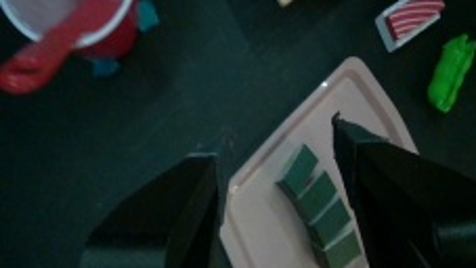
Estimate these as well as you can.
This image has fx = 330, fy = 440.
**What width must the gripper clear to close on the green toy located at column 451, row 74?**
0.035 m

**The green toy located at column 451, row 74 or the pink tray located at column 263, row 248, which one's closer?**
the pink tray

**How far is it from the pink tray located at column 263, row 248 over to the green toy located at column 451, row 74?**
0.277 m

